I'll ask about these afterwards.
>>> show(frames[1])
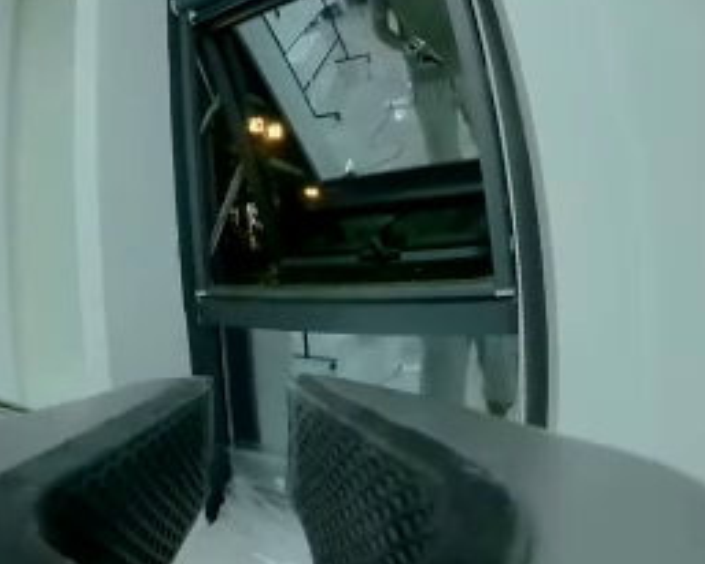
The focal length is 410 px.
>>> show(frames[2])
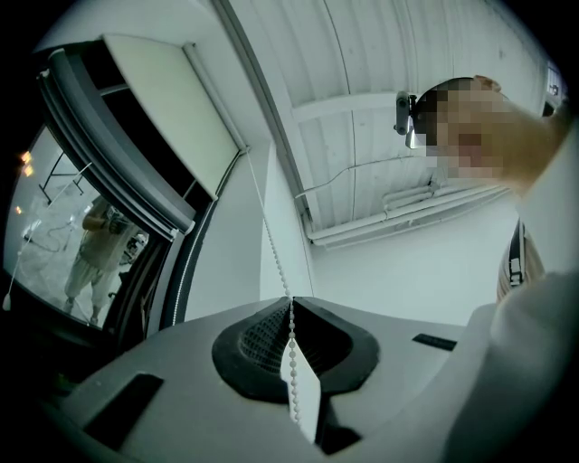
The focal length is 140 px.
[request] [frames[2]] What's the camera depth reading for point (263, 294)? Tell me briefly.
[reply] It's roughly 0.271 m from the lens.
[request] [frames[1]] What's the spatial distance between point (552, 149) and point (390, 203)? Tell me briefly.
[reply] The distance is about 0.845 m.
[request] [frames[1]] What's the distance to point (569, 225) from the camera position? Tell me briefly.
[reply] About 0.456 m from the camera.
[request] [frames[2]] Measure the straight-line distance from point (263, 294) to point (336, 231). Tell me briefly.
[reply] Best guess: 1.425 m.
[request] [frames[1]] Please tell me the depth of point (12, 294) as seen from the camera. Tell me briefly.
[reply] Maybe 1.253 m.
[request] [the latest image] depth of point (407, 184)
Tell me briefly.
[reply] 1.518 m from the camera.
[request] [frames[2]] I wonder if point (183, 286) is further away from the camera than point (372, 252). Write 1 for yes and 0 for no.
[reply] 0
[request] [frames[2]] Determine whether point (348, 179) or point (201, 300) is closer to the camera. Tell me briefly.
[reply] Point (201, 300).
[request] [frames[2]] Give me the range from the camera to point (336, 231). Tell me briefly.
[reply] The depth is 1.563 m.
